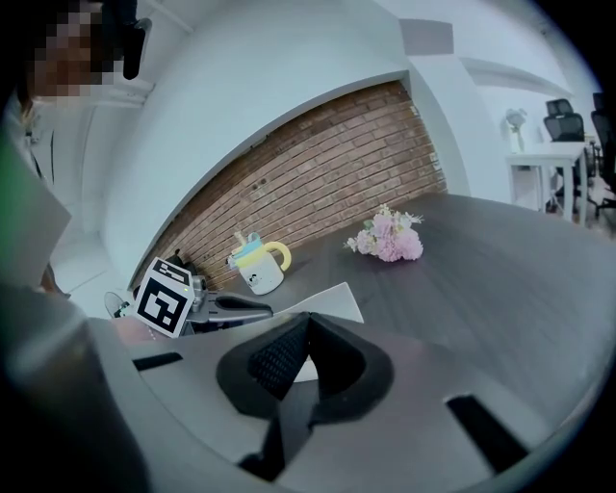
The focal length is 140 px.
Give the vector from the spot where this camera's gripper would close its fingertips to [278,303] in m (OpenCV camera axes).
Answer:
(-0.073, 0.105, 0.249)

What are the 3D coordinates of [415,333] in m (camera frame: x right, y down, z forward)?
(0.130, 0.112, 0.138)

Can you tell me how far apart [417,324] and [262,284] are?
399mm

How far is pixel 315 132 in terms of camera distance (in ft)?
2.35

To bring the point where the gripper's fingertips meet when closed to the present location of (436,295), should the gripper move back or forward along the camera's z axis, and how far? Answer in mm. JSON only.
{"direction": "forward", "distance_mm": 58}

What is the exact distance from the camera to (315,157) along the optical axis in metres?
0.77

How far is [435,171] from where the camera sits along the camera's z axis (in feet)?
2.15

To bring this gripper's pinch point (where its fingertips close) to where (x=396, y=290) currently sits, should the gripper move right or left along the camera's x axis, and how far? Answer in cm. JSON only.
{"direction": "right", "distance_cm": 15.4}

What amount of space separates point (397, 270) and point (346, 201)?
2.073ft

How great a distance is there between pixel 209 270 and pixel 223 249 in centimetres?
32.7

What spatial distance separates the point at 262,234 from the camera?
0.98 metres

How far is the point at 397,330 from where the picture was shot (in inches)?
6.12

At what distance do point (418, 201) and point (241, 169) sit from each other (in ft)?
3.35

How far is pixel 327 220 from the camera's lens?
2.858 ft

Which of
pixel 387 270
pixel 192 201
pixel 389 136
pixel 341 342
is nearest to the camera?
pixel 341 342

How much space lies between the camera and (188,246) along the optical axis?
1.15 m

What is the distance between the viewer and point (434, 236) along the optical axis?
0.28 meters

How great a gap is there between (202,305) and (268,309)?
98mm

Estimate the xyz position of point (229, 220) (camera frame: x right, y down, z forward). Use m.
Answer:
(-0.588, -0.161, 0.987)

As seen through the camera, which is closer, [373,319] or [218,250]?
[373,319]

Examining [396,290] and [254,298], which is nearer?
[396,290]

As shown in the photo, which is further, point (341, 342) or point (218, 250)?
point (218, 250)

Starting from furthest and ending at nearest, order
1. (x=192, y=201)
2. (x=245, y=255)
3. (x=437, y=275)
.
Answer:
(x=192, y=201), (x=245, y=255), (x=437, y=275)

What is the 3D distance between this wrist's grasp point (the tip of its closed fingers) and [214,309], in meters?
0.15

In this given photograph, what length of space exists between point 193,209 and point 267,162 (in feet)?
2.46

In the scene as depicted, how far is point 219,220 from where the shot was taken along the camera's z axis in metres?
1.00

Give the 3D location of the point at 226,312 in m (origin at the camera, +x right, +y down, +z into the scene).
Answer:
(-0.116, 0.097, 0.176)
